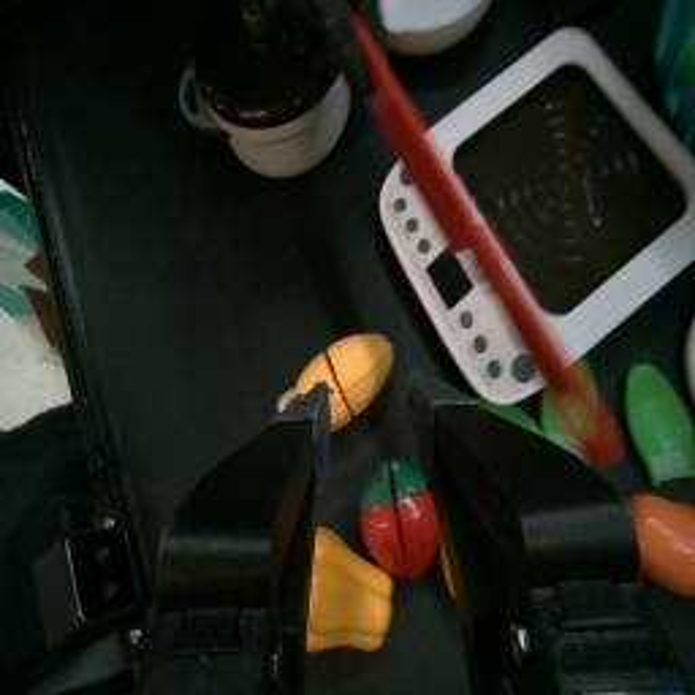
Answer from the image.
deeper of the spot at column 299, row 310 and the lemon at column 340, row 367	The spot at column 299, row 310.
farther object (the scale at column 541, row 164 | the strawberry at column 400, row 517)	The scale.
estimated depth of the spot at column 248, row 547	7.1 cm.
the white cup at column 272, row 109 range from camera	30.5 cm.
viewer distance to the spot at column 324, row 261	34.3 cm.
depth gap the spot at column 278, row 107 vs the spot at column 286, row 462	21.2 cm.
